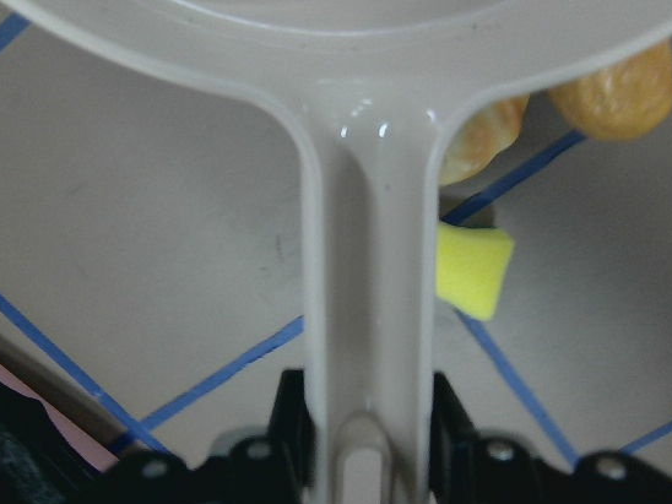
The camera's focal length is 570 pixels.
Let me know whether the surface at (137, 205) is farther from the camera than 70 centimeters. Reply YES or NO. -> NO
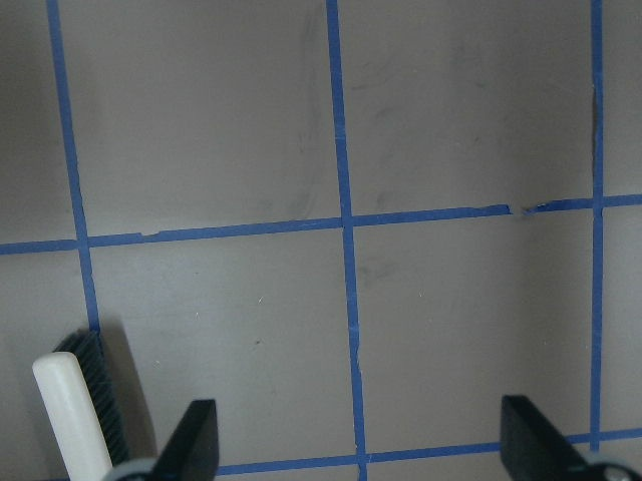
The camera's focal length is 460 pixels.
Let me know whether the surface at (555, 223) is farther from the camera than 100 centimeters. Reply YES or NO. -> NO
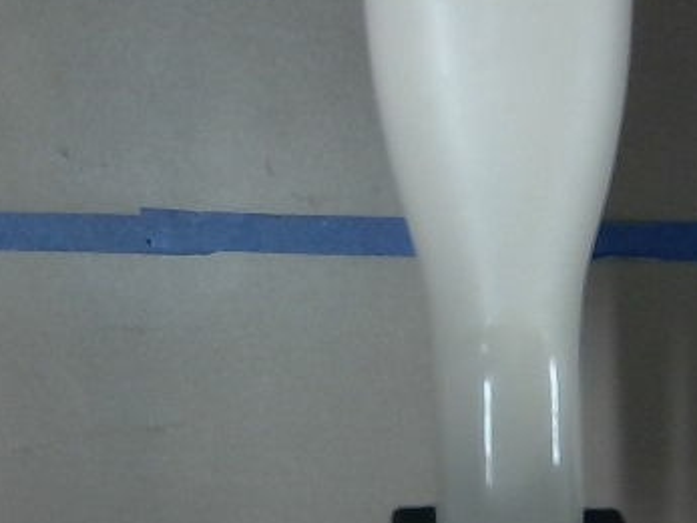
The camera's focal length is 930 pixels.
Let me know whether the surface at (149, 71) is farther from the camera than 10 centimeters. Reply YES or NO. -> YES
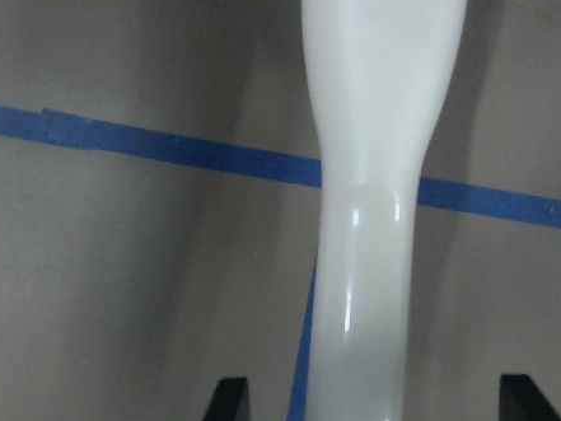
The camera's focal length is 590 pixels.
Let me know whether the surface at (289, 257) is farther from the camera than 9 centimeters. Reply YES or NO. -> YES
